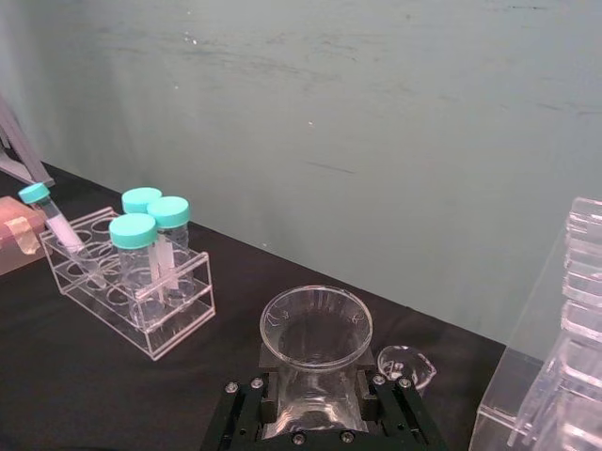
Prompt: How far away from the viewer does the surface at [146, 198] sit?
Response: 0.323 m

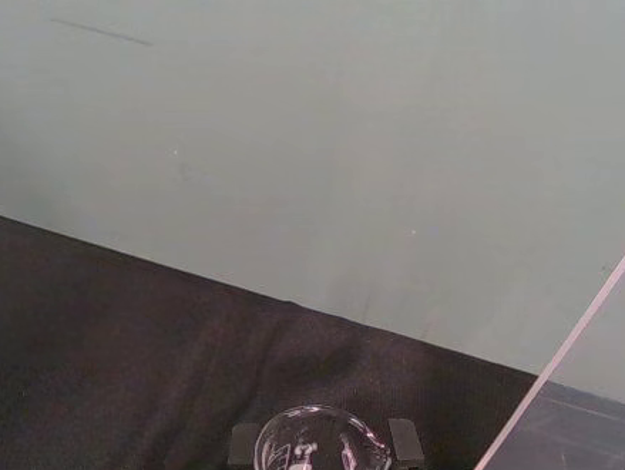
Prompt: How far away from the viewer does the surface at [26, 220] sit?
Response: 0.792 m

